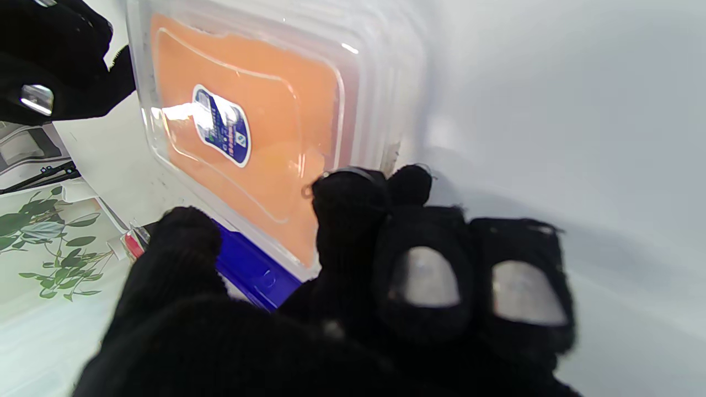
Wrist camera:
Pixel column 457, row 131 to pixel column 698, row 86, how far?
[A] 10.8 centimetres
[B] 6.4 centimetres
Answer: B
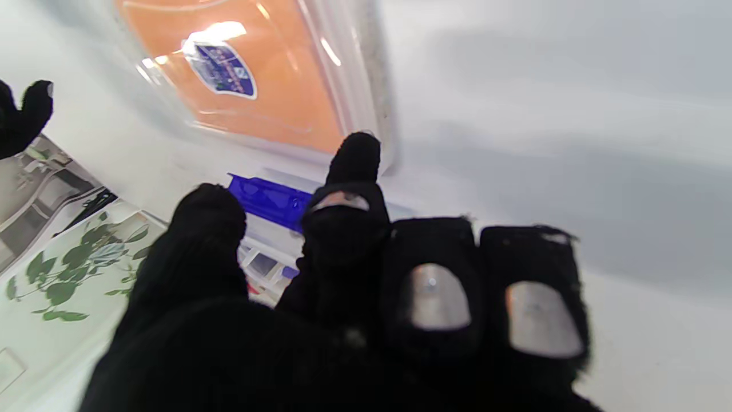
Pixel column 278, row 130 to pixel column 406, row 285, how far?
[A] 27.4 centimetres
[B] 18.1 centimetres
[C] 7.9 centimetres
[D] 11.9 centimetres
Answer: B
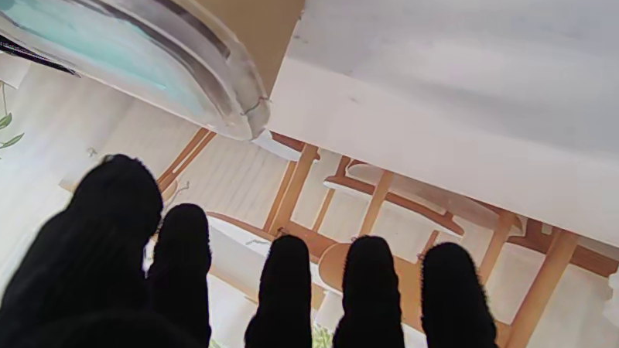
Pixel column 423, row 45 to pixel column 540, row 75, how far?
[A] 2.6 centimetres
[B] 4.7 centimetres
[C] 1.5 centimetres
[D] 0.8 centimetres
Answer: B
